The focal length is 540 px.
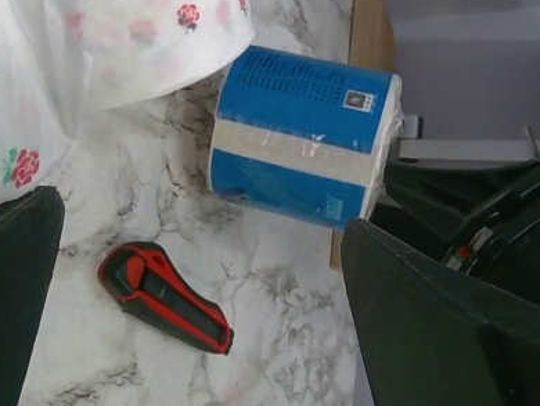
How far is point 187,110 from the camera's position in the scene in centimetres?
37.3

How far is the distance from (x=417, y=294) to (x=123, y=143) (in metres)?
0.242

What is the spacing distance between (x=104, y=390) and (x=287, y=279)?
0.282 m

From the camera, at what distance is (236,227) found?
45.2 centimetres

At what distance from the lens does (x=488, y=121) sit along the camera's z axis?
0.900 metres

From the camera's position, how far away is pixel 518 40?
912 millimetres

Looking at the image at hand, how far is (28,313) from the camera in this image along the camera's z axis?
0.455 feet

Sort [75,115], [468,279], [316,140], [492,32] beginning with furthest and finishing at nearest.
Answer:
1. [492,32]
2. [316,140]
3. [75,115]
4. [468,279]

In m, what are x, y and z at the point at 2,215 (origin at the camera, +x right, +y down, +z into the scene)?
(-0.059, 0.003, 0.115)

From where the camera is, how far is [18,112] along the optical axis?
10.9cm

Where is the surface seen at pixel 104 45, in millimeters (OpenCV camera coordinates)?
(-57, -55, 179)

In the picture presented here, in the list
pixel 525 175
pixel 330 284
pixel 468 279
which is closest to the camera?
pixel 468 279

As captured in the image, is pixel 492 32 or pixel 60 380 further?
pixel 492 32

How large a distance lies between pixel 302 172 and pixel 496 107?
67.7 centimetres

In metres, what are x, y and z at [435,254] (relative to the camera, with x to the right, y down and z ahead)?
(0.109, 0.033, 0.377)

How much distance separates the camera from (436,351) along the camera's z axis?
93 mm

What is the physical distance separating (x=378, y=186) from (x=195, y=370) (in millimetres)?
187

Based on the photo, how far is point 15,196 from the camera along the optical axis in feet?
0.383

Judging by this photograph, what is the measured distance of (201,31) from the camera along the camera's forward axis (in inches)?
7.66

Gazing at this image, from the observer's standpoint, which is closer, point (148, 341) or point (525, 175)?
point (148, 341)

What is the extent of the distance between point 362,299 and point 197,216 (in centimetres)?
27.0

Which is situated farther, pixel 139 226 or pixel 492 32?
pixel 492 32

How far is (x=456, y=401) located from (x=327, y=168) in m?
0.244
